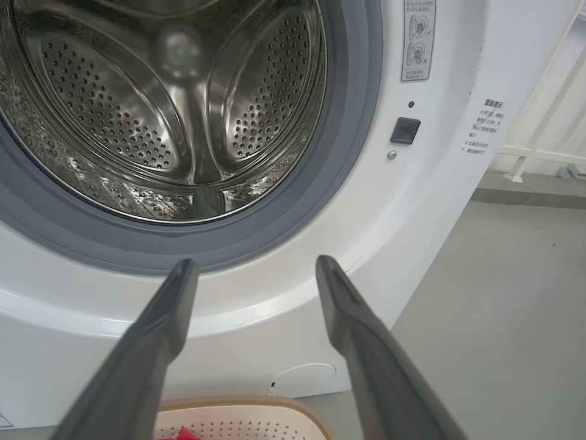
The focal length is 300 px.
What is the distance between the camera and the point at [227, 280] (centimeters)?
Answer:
about 30.7 cm
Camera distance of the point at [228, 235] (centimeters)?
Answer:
about 30.4 cm
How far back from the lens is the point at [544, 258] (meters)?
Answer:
about 1.171 m
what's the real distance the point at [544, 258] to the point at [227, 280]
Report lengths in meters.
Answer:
about 1.345 m
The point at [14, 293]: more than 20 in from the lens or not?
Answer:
no
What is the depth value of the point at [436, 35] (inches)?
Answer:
about 9.2 in
